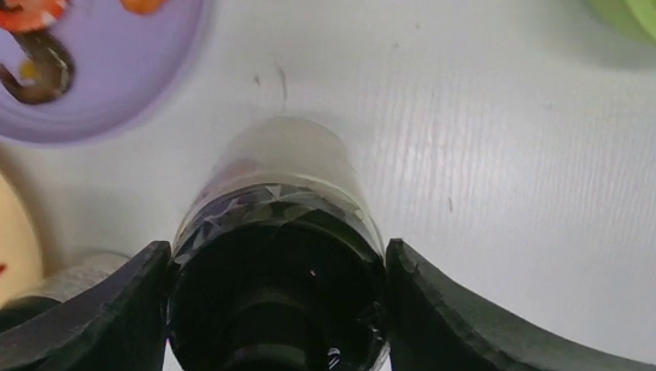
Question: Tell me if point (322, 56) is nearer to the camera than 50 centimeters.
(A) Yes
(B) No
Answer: (A) Yes

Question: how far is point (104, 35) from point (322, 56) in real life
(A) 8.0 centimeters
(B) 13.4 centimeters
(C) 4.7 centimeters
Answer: (B) 13.4 centimeters

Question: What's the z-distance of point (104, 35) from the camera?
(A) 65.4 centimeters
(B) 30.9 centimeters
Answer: (B) 30.9 centimeters

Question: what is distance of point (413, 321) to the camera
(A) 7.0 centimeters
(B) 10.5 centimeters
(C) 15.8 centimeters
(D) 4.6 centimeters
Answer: (B) 10.5 centimeters

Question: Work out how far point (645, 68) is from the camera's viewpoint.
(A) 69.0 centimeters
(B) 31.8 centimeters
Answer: (B) 31.8 centimeters

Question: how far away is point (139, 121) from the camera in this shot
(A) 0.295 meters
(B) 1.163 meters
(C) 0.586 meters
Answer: (A) 0.295 meters

